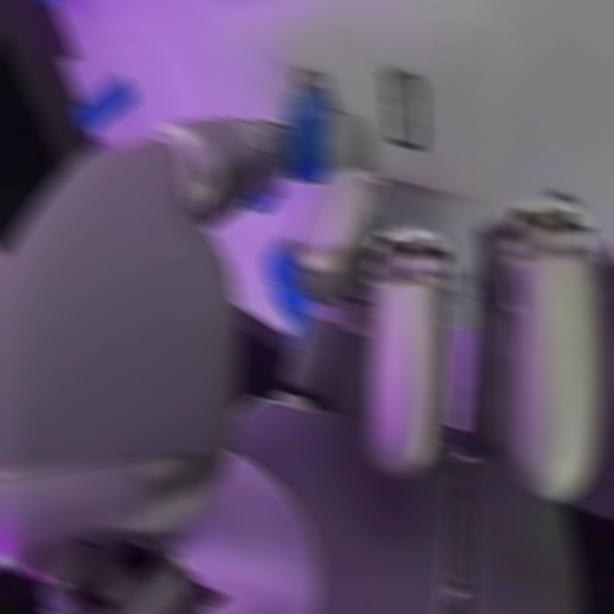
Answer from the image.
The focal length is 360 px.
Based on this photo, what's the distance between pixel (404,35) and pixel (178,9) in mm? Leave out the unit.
116
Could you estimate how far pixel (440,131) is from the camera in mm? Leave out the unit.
106
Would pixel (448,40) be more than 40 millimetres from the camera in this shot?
Yes.
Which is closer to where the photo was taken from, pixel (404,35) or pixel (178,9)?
pixel (404,35)
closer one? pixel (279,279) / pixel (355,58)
pixel (355,58)
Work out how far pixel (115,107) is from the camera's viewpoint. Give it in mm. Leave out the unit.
184
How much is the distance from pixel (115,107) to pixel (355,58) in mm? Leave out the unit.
160
